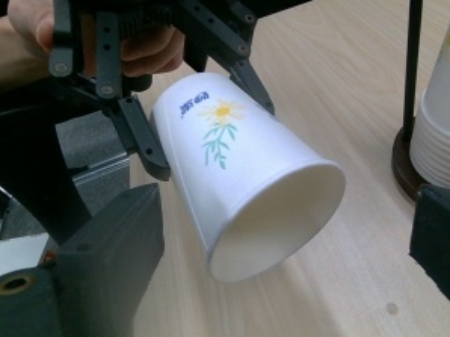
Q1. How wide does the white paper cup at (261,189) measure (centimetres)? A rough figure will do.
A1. 5

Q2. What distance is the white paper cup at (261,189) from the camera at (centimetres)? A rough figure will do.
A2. 10

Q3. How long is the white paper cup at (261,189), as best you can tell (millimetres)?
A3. 93

